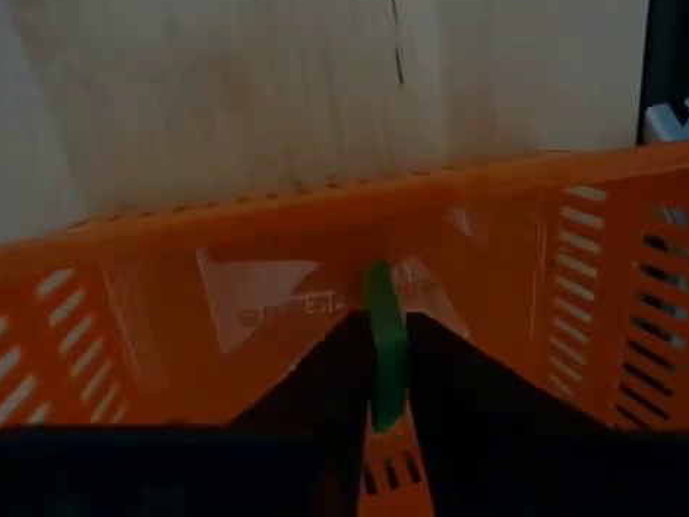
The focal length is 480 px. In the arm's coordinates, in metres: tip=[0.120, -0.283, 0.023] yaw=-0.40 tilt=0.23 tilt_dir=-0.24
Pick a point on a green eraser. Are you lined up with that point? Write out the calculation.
Green eraser: pixel (383, 341)
Spot straight below the gripper: (362, 292)
Gap right in the image ≈ -0.006 m (measured in the arm's xy plane; from this camera angle, the point appears right of the landing spot)
Gap up in the image ≈ 0.007 m (measured in the arm's xy plane; from this camera angle, the point appears below the landing spot)
Image right, in the arm's axes = (cos(yaw), sin(yaw)) = (cos(-0.40), sin(-0.40)) = (0.921, -0.389)
Image up, in the arm's axes = (-sin(yaw), cos(yaw)) = (0.389, 0.921)
Move = gap right * image right + gap up * image up = -0.006 * (0.921, -0.389) + 0.007 * (0.389, 0.921) = (-0.003, 0.009) m
Goal = tip + move = (0.120, -0.283) + (-0.003, 0.009) = (0.117, -0.274) m
Distance to move = sqrt((-0.003)^2 + 0.009^2) = 0.009 m
Lined up (within 0.02 m)? 0.009 < 0.02, so yes
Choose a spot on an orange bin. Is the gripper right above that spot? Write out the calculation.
Orange bin: pixel (582, 240)
Spot straight below the gripper: (362, 292)
Gap right in the image ≈ 0.056 m
Gap up in the image ≈ 0.017 m
Image right, in the arm's axes = (cos(yaw), sin(yaw)) = (cos(-0.40), sin(-0.40)) = (0.921, -0.389)
Image up, in the arm's axes = (-sin(yaw), cos(yaw)) = (0.389, 0.921)
Move = gap right * image right + gap up * image up = 0.056 * (0.921, -0.389) + 0.017 * (0.389, 0.921) = (0.058, -0.006) m
Goal = tip + move = (0.120, -0.283) + (0.058, -0.006) = (0.178, -0.289) m
Distance to move = sqrt(0.058^2 + (-0.006)^2) = 0.058 m
Lined up (within 0.02 m)? 0.058 >= 0.02, so no
